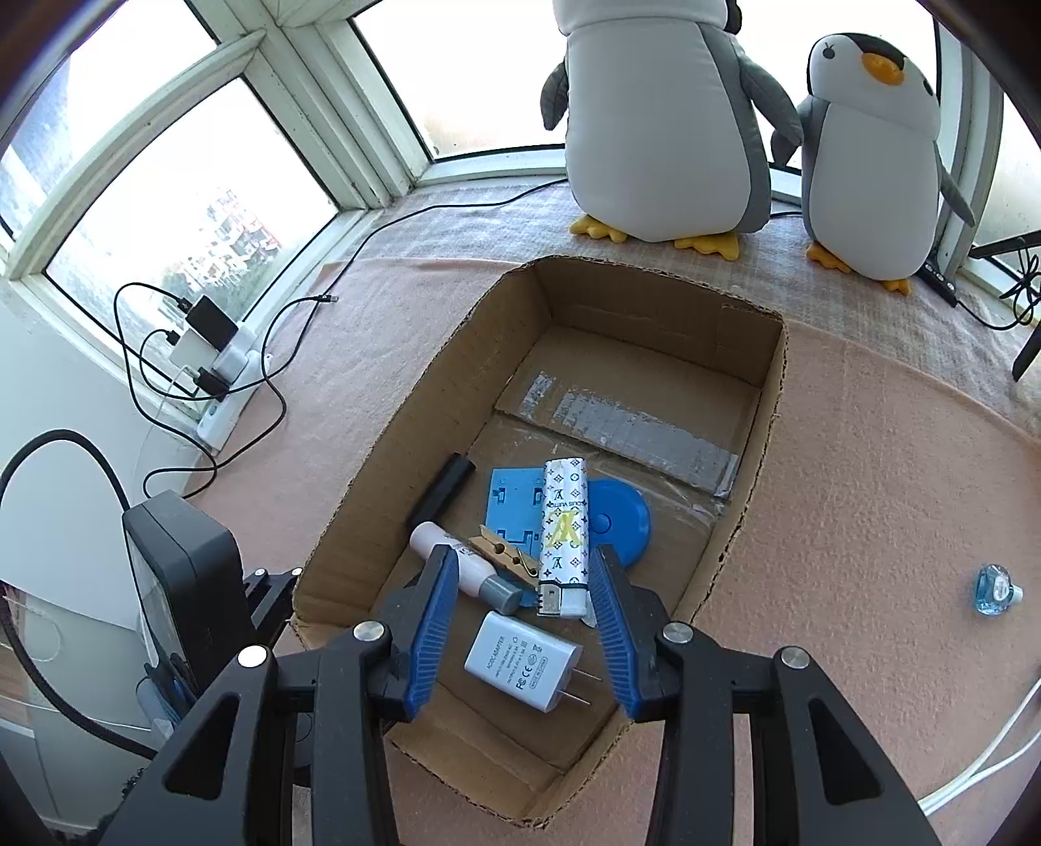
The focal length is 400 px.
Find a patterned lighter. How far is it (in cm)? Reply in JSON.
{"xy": [565, 533], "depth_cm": 18.5}
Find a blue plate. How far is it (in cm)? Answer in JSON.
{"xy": [510, 504], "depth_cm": 22.1}
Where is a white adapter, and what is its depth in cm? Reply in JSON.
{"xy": [520, 660], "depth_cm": 16.6}
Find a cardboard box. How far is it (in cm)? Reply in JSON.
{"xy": [416, 416], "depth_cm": 21.8}
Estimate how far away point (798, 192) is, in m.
0.257
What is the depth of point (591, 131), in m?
0.231
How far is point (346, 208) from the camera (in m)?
0.490
